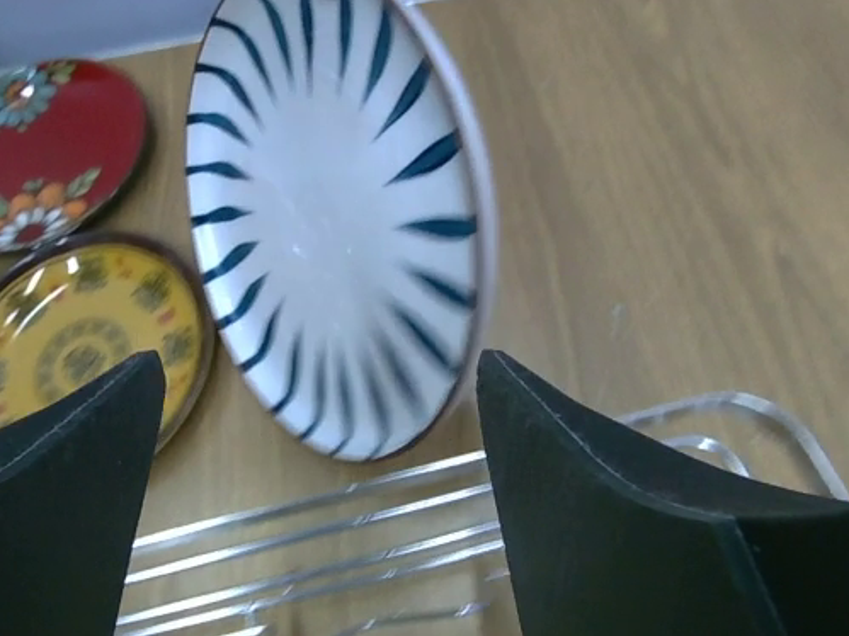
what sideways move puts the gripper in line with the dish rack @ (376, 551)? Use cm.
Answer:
2.0 cm to the right
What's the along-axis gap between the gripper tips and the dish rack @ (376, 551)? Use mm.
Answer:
17 mm
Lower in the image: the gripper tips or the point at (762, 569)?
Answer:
the point at (762, 569)
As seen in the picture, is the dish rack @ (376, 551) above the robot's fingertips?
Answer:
no
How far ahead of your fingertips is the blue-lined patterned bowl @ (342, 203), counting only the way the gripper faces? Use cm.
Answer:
11.0 cm
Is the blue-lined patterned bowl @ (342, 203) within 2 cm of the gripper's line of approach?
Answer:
no
